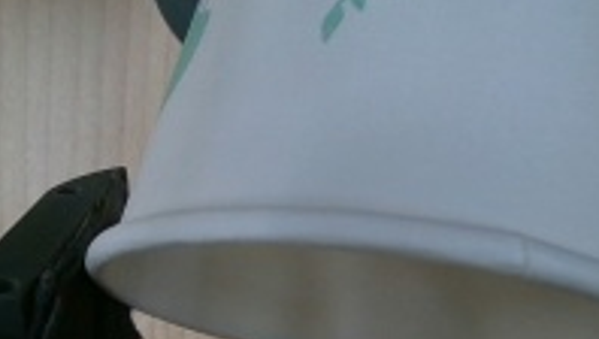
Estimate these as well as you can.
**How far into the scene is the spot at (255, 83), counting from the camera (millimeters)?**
62 mm

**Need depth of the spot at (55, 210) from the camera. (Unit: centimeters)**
8.6 cm

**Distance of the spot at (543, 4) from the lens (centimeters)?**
6.4 cm

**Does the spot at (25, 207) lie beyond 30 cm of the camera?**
no

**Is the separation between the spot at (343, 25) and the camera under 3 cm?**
no

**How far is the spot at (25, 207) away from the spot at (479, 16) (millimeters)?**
155 mm

